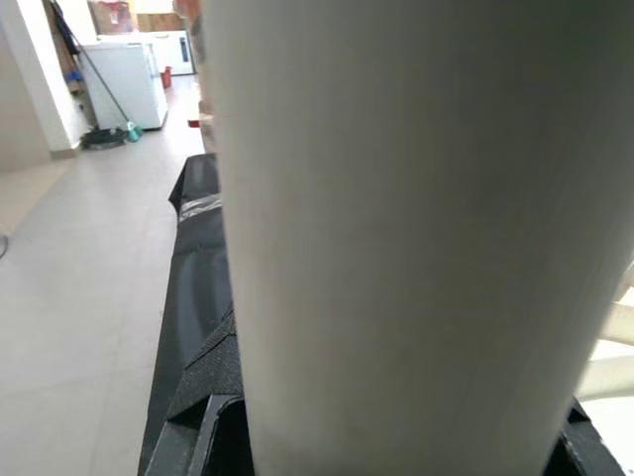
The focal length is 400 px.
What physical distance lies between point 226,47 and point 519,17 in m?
0.033

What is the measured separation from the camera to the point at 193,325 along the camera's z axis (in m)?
0.352

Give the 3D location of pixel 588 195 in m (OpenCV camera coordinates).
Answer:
(0.031, -0.004, 0.046)

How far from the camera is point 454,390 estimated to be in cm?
5.4

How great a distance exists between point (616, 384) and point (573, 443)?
26.4cm

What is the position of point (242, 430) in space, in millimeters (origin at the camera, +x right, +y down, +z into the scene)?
(-13, 32, 66)

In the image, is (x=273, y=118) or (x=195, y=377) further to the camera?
(x=195, y=377)

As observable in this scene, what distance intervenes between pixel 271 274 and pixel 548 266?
0.035 m

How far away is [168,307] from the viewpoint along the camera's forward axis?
379 millimetres

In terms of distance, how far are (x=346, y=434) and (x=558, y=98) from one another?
2.07 inches

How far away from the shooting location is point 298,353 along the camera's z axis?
5.7 cm

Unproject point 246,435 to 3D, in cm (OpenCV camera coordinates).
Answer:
(-1.2, 3.3, 6.6)

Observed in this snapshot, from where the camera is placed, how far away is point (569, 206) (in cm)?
4.6

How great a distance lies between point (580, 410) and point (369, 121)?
2.38 inches

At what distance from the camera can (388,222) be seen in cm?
4.7

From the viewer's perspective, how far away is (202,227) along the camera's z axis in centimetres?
50.6

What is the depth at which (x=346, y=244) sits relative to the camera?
0.049 m

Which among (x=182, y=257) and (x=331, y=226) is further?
(x=182, y=257)

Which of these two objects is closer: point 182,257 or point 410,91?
point 410,91

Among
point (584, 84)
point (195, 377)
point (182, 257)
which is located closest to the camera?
point (584, 84)

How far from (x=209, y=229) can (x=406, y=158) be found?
18.81 inches

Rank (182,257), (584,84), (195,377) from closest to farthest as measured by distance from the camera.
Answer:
(584,84) < (195,377) < (182,257)

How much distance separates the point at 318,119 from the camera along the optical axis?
0.046m
